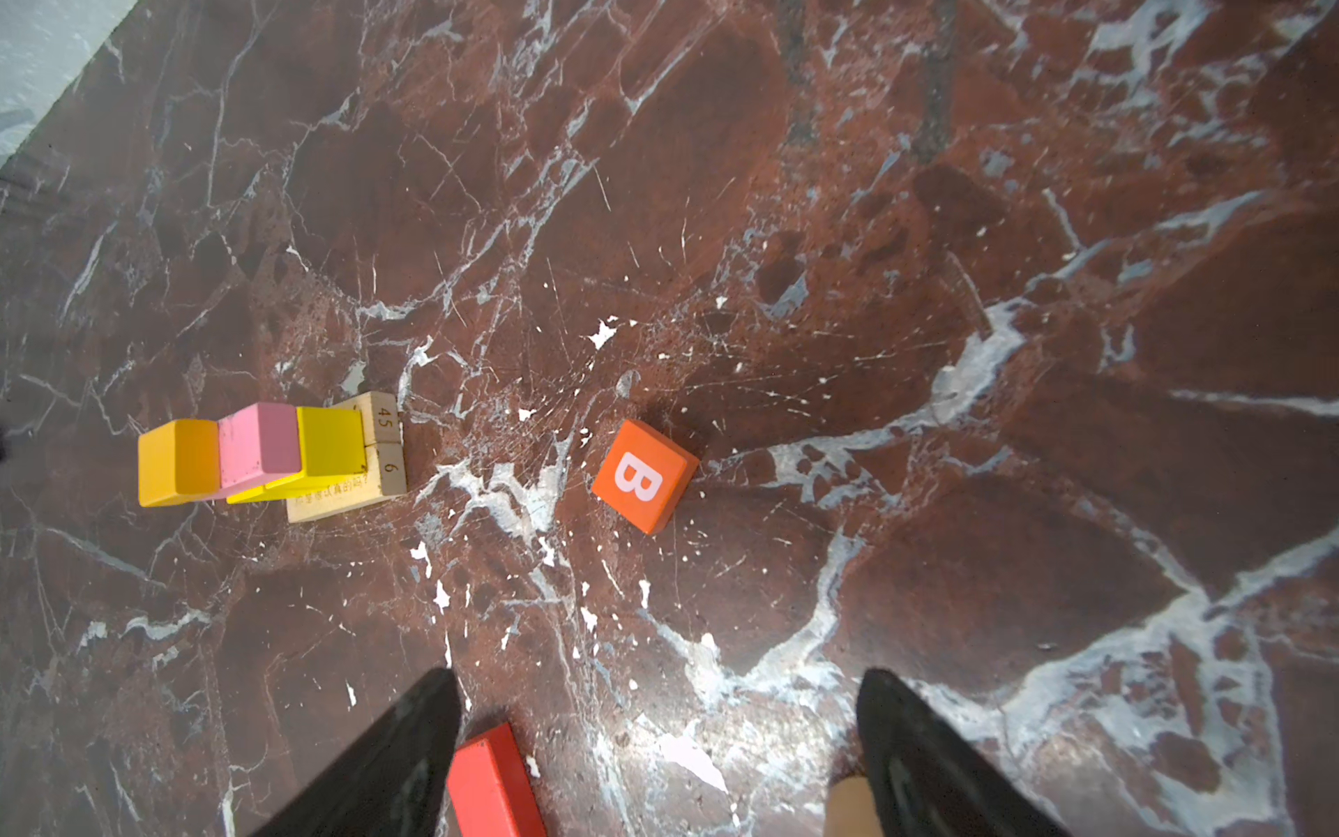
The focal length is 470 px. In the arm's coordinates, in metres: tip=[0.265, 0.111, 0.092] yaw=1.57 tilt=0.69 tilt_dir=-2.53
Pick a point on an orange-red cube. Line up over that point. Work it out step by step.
Orange-red cube: at (643, 476)
Where the gripper would land: (746, 588)
Offset right in the image ≈ -0.034 m
Offset up in the image ≈ 0.038 m
Image right, in the arm's axes = (cos(yaw), sin(yaw)) = (cos(1.57), sin(1.57)) = (0.001, 1.000)
Image up, in the arm's axes = (-sin(yaw), cos(yaw)) = (-1.000, 0.001)
Move = offset right × image right + offset up × image up = -0.034 × (0.001, 1.000) + 0.038 × (-1.000, 0.001) = (-0.038, -0.034) m
Goal = tip + move = (0.265, 0.111) + (-0.038, -0.034) = (0.227, 0.077) m
Distance to move = √((-0.038)² + (-0.034)²) = 0.051 m
Lined up before the move (within 0.02 m)? 0.051 ≥ 0.02, so no
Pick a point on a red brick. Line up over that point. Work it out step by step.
Red brick: at (492, 787)
Where the gripper would land: (746, 588)
Offset right in the image ≈ -0.103 m
Offset up in the image ≈ -0.082 m
Image right, in the arm's axes = (cos(yaw), sin(yaw)) = (cos(1.57), sin(1.57)) = (0.001, 1.000)
Image up, in the arm's axes = (-sin(yaw), cos(yaw)) = (-1.000, 0.001)
Move = offset right × image right + offset up × image up = -0.103 × (0.001, 1.000) + (-0.082) × (-1.000, 0.001) = (0.082, -0.103) m
Goal = tip + move = (0.265, 0.111) + (0.082, -0.103) = (0.347, 0.008) m
Distance to move = √(0.082² + (-0.103)²) = 0.132 m
Lined up before the move (within 0.02 m)? 0.132 ≥ 0.02, so no
